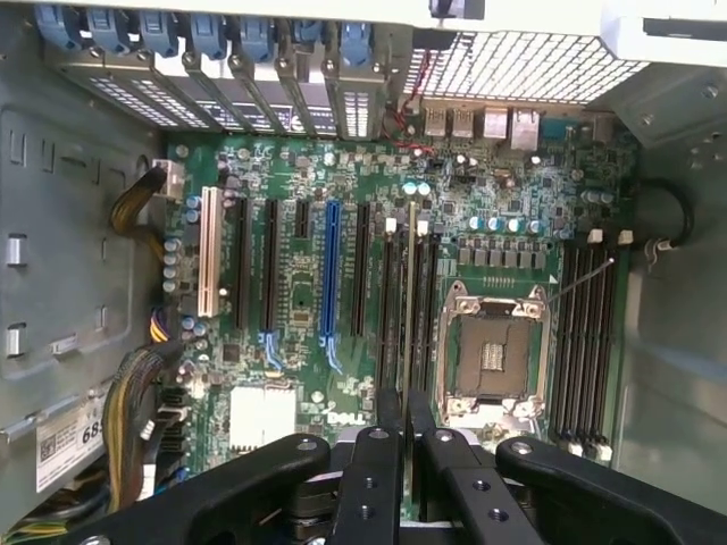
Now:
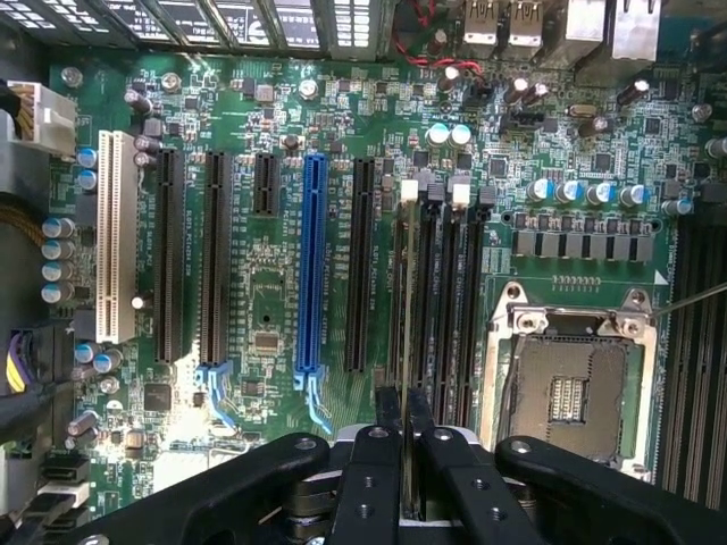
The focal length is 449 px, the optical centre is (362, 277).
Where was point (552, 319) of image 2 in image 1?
[483, 305]
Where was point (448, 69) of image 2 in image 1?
[415, 151]
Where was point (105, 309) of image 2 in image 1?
[203, 296]
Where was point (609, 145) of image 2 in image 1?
[519, 195]
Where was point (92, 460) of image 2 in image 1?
[189, 393]
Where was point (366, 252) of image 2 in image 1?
[365, 261]
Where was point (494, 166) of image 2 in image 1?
[446, 207]
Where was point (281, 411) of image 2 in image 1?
[310, 362]
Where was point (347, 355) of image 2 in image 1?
[352, 327]
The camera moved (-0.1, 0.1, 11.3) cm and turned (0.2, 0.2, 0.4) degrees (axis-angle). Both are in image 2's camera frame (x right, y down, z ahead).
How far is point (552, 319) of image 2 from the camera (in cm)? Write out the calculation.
Same point in image 1: (483, 305)
Lens distortion: small
With the camera's turn undone = (483, 305) rotated by (-0.2, -0.2, -0.4) degrees = (482, 306)
Disparity in x = 482 - 552 = -70 px
Pixels from centre = 482 - 362 = 120 px
Depth = (focal length · move right - pixels from centre · move ahead) / disparity = (449 · (-0.1) - 120 · 11.3) / (-70) = (-44.9 - 1356) / (-70) = -1400.9 / (-70) = 20.0 cm
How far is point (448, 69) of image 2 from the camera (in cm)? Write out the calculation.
Same point in image 1: (415, 151)
Lens distortion: small
With the camera's turn undone = (415, 151) rotated by (-0.2, -0.2, -0.4) degrees = (412, 152)
Disparity in y = 152 - 69 = 83 px
Pixels from centre = 152 - 277 = -125 px
Depth = (focal length · move down - pixels from centre · move ahead) / disparity = (449 · 0.1 - (-125) · 11.3) / 83 = (44.9 - (-1412.5)) / 83 = 1457.4 / 83 = 17.6 cm
